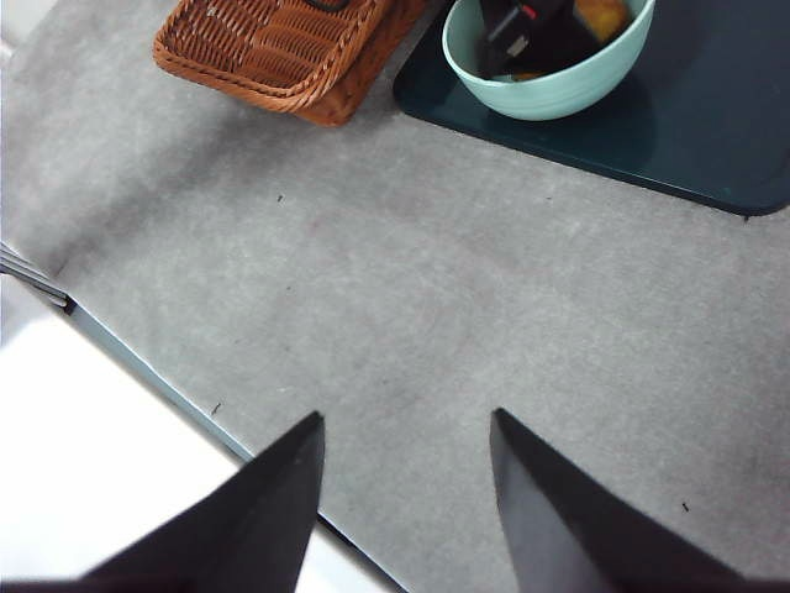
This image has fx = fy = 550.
sideways move to the plate @ column 691, row 137 - 16.1 centimeters to the right.
fingertip-to-bowl @ column 556, row 87 distance - 22.4 centimeters.
the plate @ column 691, row 137 forward distance from tips along the tool axis - 22.1 centimeters.
